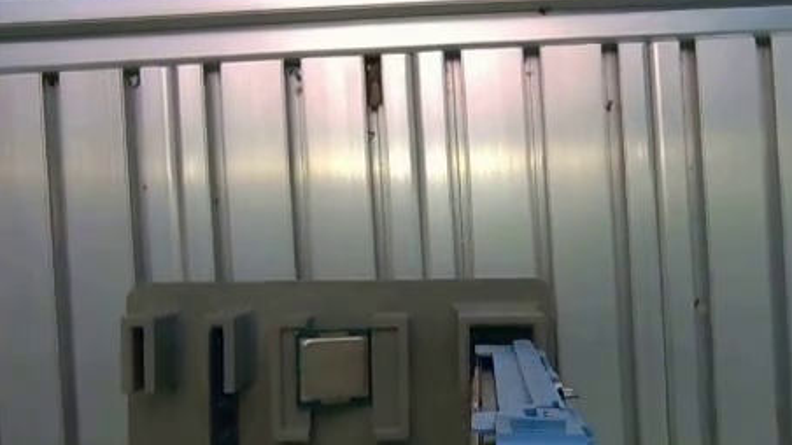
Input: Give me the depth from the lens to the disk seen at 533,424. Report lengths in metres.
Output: The disk seen at 533,424 sits 0.146 metres from the camera.
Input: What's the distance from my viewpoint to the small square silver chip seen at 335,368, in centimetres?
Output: The distance between the lens and the small square silver chip seen at 335,368 is 33.1 centimetres.
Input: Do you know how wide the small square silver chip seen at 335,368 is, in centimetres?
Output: The small square silver chip seen at 335,368 is roughly 3.3 centimetres across.
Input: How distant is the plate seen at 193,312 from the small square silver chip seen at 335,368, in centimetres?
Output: The small square silver chip seen at 335,368 and the plate seen at 193,312 are 7.5 centimetres apart.
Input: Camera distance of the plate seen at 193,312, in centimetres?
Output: From the lens, the plate seen at 193,312 is about 33.6 centimetres away.
